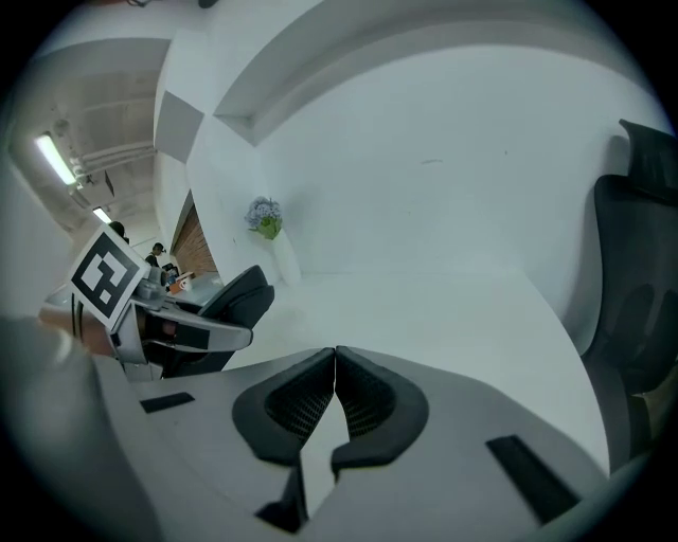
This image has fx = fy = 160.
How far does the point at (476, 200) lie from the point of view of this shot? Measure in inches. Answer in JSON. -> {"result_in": 10.8}
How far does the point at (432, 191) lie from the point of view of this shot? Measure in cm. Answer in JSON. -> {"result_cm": 31.7}
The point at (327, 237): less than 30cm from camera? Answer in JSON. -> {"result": false}
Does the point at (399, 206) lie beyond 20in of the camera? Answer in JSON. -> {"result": false}
